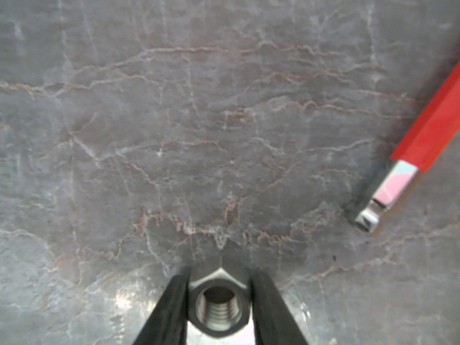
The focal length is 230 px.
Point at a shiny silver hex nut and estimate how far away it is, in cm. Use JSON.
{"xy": [218, 305], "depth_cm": 9.2}
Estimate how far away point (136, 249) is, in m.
0.09
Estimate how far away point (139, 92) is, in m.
0.09
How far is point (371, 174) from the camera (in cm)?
8.9
